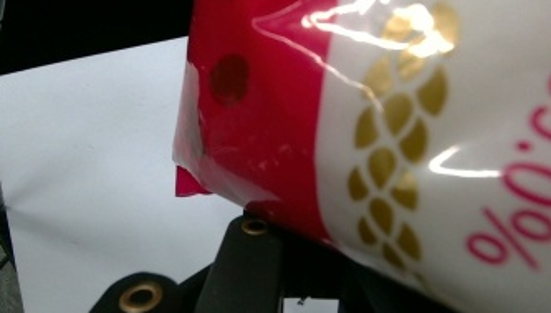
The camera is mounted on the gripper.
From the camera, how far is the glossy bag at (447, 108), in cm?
About 5.1 cm
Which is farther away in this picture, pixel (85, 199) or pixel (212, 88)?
Pixel (85, 199)
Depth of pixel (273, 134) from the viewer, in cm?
About 6.6 cm
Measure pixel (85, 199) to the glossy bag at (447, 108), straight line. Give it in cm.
About 22.7 cm
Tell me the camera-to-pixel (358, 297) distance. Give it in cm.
About 7.1 cm
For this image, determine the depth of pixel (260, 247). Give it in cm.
About 7.3 cm
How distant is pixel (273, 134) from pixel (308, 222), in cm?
About 1.8 cm
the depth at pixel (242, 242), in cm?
About 7.4 cm
